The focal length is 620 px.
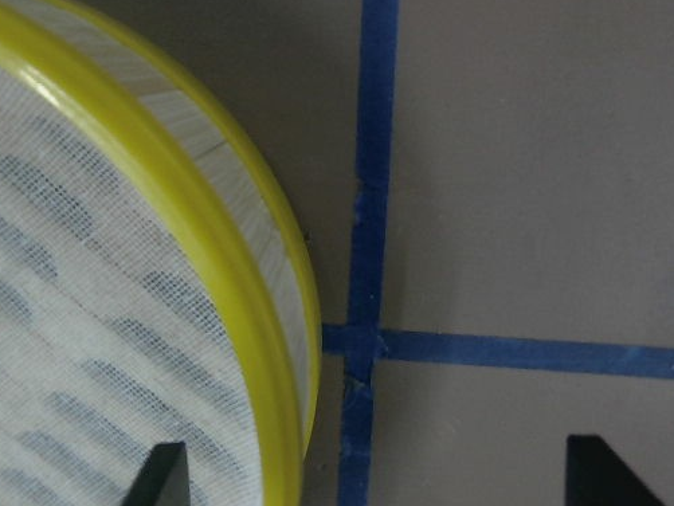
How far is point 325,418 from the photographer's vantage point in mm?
202

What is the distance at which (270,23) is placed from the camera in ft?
0.555

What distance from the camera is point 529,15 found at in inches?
6.48

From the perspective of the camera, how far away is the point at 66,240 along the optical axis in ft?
0.535

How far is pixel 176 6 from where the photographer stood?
0.169 m

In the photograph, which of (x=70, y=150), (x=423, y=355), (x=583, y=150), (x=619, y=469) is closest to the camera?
(x=619, y=469)

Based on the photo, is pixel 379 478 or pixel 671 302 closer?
pixel 671 302

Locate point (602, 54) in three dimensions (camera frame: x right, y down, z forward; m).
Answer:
(0.071, -0.053, 0.166)

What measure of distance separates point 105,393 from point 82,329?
0.020 metres

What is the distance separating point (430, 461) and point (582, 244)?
84mm

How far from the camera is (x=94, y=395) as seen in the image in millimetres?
177

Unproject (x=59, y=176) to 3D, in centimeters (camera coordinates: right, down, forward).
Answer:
(-7.0, -1.9, 15.7)

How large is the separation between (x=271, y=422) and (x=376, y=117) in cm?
8.7

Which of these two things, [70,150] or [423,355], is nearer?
[70,150]

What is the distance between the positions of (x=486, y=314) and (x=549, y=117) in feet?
0.198

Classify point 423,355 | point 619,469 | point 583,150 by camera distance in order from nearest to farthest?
1. point 619,469
2. point 583,150
3. point 423,355

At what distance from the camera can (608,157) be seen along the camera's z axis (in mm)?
174

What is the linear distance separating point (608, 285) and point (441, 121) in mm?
69

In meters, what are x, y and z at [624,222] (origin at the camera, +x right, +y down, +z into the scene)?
(0.082, -0.009, 0.179)

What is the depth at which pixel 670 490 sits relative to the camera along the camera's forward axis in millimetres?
203

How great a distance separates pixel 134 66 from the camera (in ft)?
0.458

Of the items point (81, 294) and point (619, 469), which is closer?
point (619, 469)

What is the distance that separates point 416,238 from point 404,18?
0.062 metres
